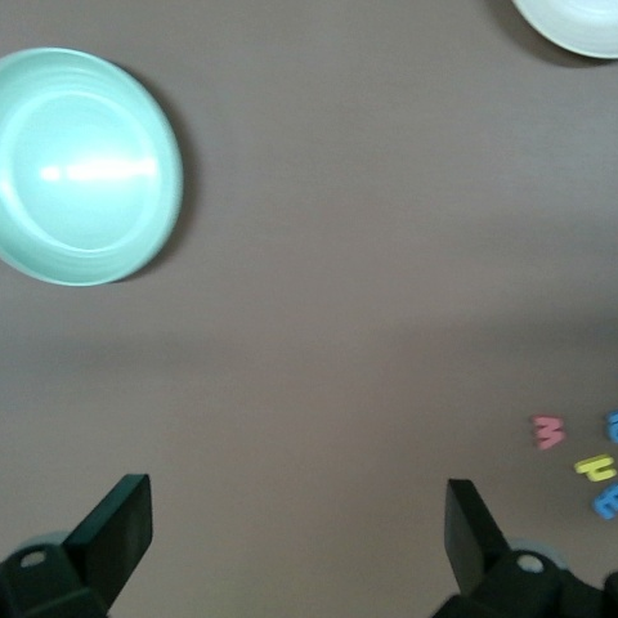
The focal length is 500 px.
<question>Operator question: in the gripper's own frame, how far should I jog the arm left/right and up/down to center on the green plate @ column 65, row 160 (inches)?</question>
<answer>Left: 9.1 inches, up: 6.9 inches.</answer>
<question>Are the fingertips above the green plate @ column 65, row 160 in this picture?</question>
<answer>No.</answer>
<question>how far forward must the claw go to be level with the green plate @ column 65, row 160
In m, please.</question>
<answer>0.300 metres.</answer>
